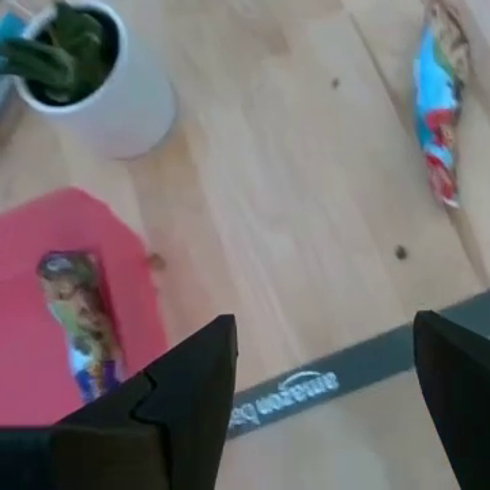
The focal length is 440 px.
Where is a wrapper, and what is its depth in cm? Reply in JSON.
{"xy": [443, 60], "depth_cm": 26.4}
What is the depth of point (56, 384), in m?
0.300
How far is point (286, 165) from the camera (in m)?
0.299
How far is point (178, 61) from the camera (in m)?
0.333
